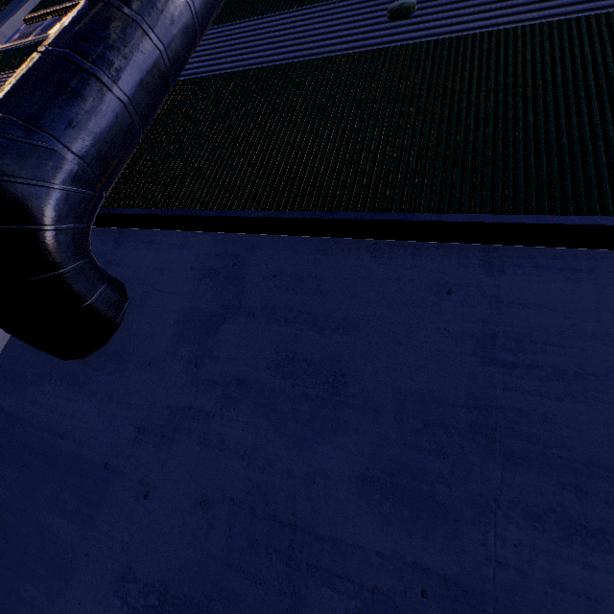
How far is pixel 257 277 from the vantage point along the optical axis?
2.96m

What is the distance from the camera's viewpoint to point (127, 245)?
3.67 m

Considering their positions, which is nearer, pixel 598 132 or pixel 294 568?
pixel 294 568

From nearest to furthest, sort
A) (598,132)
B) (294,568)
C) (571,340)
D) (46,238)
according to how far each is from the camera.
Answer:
(294,568), (571,340), (46,238), (598,132)

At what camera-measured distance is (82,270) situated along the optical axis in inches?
109

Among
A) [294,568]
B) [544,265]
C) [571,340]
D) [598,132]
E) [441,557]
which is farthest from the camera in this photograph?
[598,132]

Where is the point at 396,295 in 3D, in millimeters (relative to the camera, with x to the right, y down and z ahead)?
(734, -90, 2514)

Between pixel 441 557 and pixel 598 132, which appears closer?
pixel 441 557

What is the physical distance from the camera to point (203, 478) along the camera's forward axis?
2305 mm

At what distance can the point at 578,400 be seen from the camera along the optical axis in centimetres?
191

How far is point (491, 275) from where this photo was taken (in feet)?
7.81

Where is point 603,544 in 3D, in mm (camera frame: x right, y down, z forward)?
(1575, 1260, 1629)

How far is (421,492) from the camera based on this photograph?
1.93 m

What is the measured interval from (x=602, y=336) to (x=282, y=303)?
2305mm

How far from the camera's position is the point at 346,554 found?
6.22ft

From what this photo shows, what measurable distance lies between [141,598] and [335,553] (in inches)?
54.4

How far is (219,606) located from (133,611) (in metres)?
0.63

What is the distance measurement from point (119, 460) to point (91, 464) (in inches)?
10.9

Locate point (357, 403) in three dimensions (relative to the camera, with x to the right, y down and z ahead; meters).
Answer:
(0.37, 0.71, 2.25)

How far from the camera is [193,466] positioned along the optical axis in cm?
236

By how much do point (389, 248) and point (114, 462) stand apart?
294cm

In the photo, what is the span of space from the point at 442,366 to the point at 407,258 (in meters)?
0.96

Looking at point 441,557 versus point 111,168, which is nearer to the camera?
point 441,557
